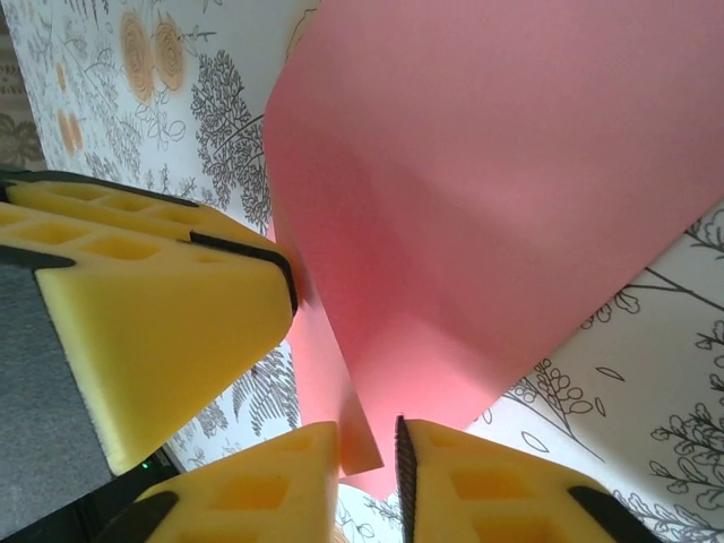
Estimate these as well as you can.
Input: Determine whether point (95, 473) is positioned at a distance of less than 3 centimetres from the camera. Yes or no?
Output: no
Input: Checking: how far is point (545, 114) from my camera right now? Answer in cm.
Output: That's 7.9 centimetres.
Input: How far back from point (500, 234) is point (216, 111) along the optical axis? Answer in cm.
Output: Point (216, 111) is 7.6 centimetres farther back.
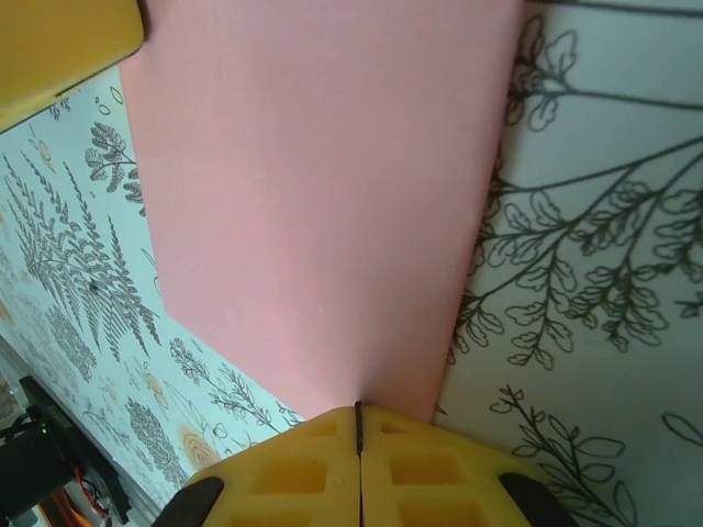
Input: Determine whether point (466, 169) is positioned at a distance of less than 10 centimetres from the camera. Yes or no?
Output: yes
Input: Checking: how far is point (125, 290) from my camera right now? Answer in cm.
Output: That's 15.8 centimetres.
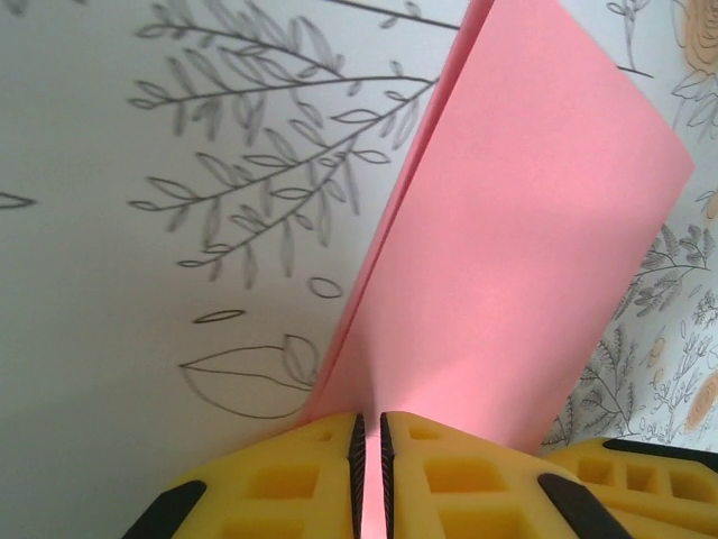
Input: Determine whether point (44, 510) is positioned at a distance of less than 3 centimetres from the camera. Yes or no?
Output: no
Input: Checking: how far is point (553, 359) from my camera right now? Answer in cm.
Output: That's 13.5 centimetres.
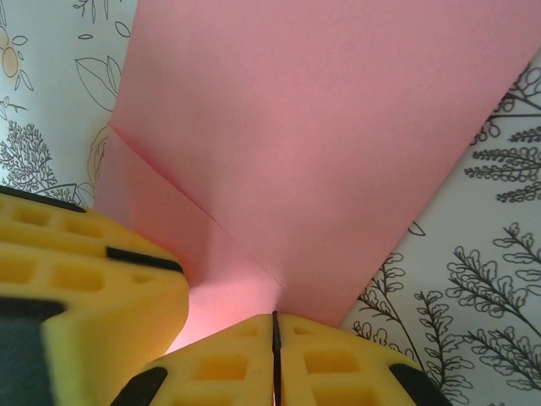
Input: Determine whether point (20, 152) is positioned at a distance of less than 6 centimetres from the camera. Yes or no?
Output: no
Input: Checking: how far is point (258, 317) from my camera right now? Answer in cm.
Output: That's 8.5 centimetres.
